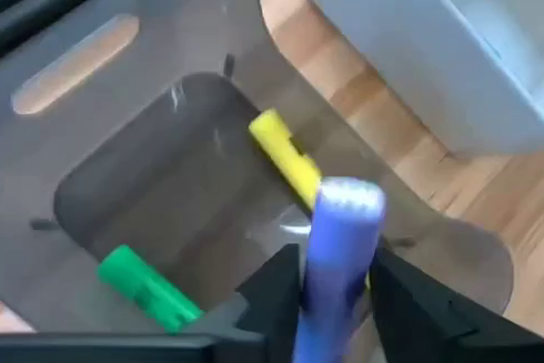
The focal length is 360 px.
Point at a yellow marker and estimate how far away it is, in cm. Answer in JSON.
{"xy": [283, 165], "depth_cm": 19.7}
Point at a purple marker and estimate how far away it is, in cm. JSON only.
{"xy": [333, 239], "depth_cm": 8.9}
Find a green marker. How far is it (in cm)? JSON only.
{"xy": [147, 289], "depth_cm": 17.0}
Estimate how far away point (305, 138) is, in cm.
21.9
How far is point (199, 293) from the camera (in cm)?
19.2
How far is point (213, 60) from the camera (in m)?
0.207
